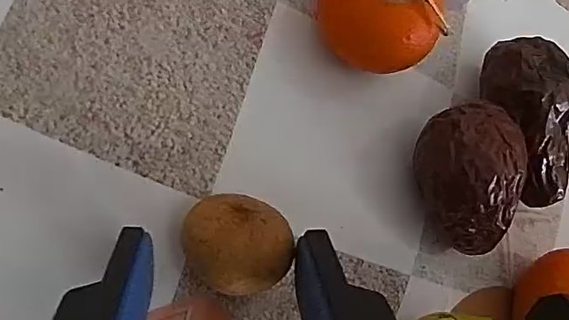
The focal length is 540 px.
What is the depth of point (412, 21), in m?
0.133
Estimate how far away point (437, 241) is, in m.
0.154
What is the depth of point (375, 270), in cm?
14.6
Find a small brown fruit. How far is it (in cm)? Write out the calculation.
Pixel: (236, 241)
Edges: (237, 194), (237, 294)
Apparent span = 294 − 194 = 100 px
Actual span ≈ 2.4 cm
Depth = focal length × actual span / apparent span = 540 × 2.4 / 100 = 13.0 cm
